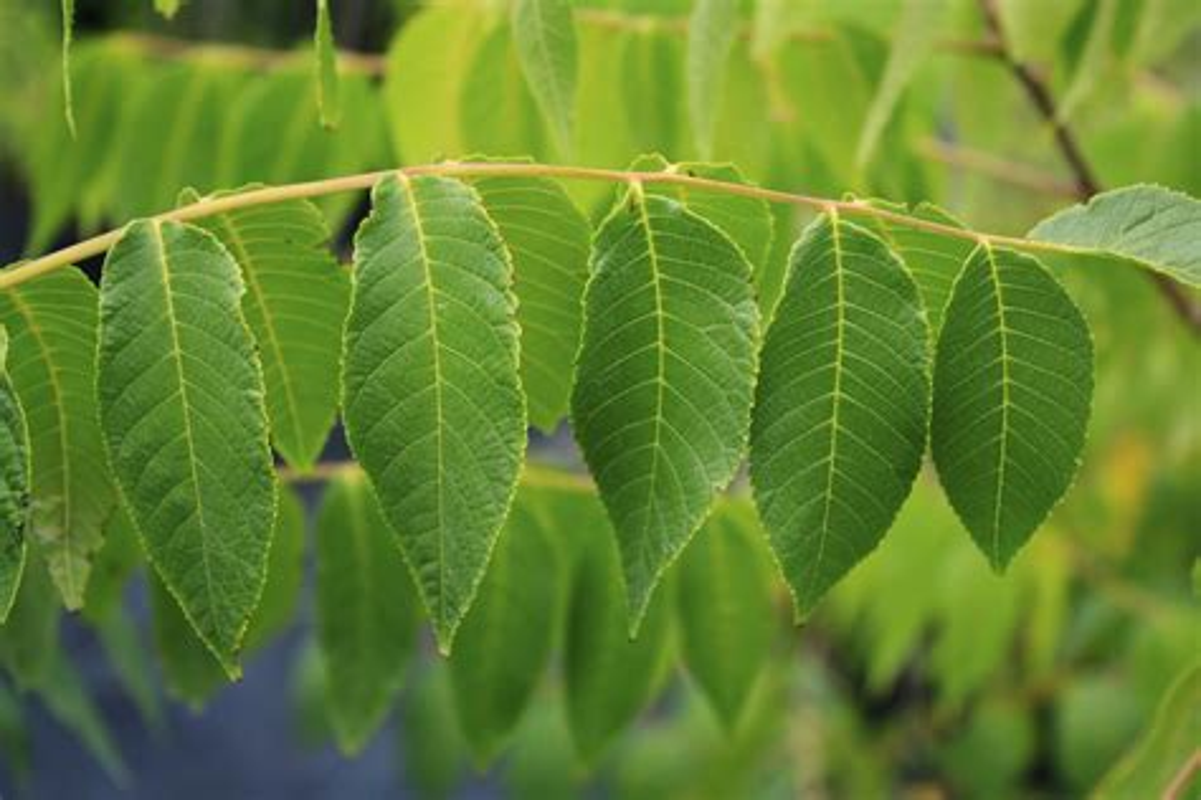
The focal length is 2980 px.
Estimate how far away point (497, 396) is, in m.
0.523
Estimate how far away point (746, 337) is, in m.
0.536
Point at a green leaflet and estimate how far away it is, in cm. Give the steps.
Location: (434, 381)
Endpoints: (424, 178), (449, 649)
Apparent span = √((449 - 424)² + (649 - 178)²) = 472 px
Real span ≈ 8.3 cm
Distance from the camera = focal length × real span / apparent span = 2980 × 8.3 / 472 = 52.4 cm
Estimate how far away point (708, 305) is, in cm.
54.0
